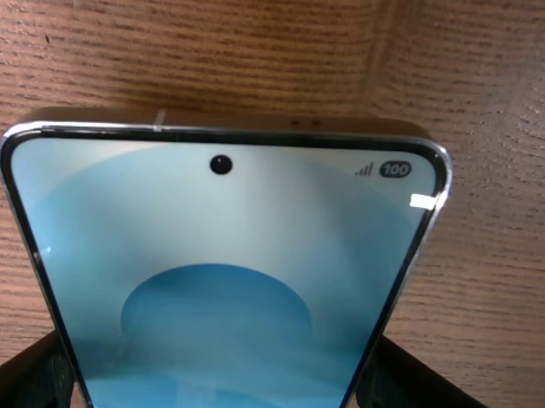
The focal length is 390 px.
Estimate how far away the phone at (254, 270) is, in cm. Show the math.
Actual span: about 7.0 cm
Edge pixels: (33, 265), (405, 274)
Apparent span = sqrt((405 - 33)^2 + (274 - 265)^2) = 372 px
Distance from the camera = focal length * actual span / apparent span = 390 * 7.0 / 372 = 7.3 cm
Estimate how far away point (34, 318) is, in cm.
11.5
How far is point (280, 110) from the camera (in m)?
0.090
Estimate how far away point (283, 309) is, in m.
0.078
